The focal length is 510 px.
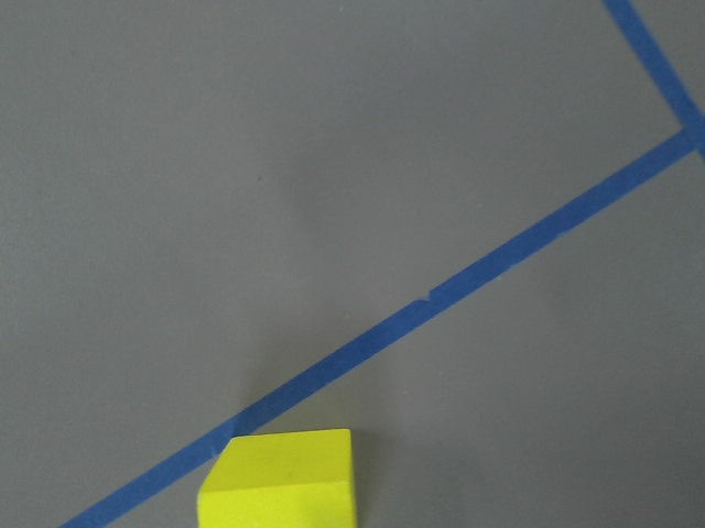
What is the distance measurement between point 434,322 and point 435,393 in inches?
1.15

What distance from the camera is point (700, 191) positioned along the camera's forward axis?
0.21 metres

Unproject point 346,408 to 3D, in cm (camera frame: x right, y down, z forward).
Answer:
(-0.3, 5.9, 21.2)

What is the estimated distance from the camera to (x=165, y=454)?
0.695 feet

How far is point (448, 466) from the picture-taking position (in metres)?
0.21

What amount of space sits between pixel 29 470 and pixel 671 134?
30.0 centimetres

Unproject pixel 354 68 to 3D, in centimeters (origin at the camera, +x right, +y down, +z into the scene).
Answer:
(0.1, -8.0, 20.8)

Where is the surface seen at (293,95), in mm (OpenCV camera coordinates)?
(-24, -70, 208)

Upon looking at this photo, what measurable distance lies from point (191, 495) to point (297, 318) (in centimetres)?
8.6

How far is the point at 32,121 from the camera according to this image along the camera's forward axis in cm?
20.7

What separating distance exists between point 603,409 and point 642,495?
4.1 cm

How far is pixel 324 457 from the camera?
0.602 feet

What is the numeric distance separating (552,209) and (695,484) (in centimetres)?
13.1

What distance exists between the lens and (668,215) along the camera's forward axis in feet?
0.69

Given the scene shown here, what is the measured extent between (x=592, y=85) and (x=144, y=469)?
24.3 centimetres

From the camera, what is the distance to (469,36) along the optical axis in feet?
0.68

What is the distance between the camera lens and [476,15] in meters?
0.21

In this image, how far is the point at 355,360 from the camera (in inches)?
8.31
